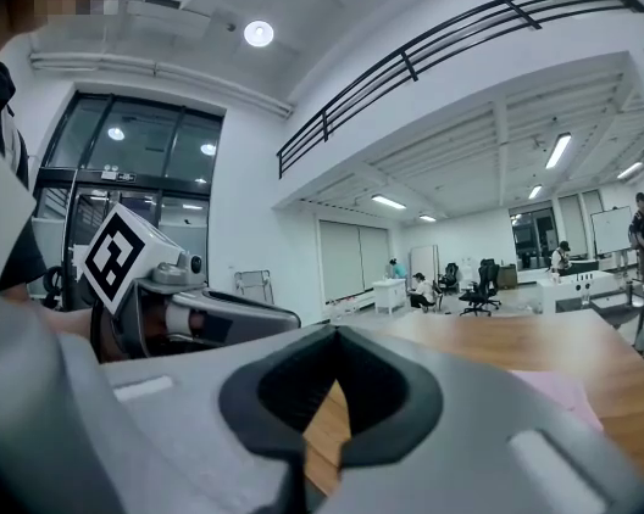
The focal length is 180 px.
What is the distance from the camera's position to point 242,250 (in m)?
3.274

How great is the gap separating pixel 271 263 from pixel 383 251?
4231 millimetres

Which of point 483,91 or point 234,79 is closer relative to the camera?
point 483,91

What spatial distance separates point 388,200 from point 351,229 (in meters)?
2.247

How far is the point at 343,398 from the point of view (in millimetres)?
422

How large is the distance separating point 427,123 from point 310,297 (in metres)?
3.757

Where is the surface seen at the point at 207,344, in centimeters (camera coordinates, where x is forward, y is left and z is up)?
(11.9, 8.3, -6.4)

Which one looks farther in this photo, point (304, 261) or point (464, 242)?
point (464, 242)

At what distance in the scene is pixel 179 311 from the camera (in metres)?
0.112

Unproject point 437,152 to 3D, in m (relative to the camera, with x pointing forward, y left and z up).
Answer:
(2.143, -1.693, 1.520)

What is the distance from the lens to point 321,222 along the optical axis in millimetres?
4753

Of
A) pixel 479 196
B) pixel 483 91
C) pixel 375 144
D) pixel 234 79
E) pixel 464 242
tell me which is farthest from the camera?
pixel 464 242

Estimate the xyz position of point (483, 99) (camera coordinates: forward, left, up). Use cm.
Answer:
(85.9, -133.9, 129.7)

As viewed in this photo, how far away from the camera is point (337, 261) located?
501.6 cm

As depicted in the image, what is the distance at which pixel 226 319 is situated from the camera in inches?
4.77

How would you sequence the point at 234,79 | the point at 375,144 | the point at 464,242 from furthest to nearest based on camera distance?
the point at 464,242, the point at 234,79, the point at 375,144

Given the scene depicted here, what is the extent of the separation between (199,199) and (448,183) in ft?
16.450

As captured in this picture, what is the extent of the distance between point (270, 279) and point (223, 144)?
2.828 metres

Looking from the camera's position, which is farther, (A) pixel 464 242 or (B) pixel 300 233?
(A) pixel 464 242

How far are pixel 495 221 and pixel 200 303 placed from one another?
7.108m

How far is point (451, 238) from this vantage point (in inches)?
215.03

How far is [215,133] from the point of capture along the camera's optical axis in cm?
312.2

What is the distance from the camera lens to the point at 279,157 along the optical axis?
3.686 metres
